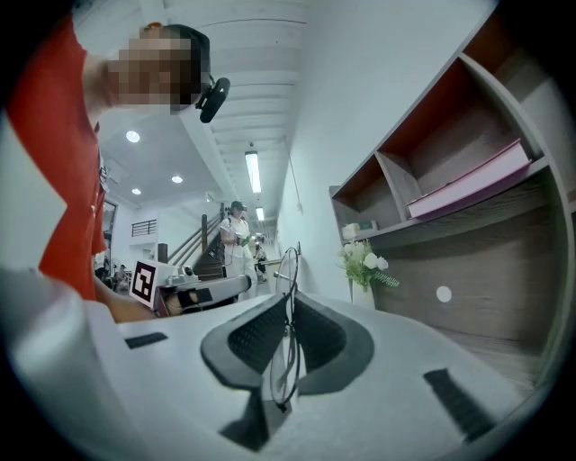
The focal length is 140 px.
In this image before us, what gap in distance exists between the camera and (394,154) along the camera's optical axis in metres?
0.34

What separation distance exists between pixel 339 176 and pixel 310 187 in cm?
56.9

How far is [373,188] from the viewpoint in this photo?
517 millimetres

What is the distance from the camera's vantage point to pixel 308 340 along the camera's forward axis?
80mm

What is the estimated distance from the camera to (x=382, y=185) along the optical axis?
47.5cm

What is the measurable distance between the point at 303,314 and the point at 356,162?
0.77 meters

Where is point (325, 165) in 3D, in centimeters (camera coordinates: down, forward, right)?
(-48.9, 99.1, 28.6)

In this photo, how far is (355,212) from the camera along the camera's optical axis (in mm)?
600

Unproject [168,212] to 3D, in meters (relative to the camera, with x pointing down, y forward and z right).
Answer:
(-0.427, 3.015, -3.315)

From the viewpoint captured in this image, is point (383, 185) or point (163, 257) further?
point (163, 257)

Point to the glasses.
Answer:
[286, 269]

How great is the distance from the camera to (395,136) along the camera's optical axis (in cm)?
27.9

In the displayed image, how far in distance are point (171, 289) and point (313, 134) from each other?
54.59 inches

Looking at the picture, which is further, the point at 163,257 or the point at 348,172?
the point at 163,257

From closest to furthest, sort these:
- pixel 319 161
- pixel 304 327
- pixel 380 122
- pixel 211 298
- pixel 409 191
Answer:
pixel 304 327 → pixel 211 298 → pixel 409 191 → pixel 380 122 → pixel 319 161

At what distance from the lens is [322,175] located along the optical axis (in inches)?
41.80

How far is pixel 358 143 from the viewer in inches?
23.32

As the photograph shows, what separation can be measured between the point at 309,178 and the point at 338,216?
2.963 ft
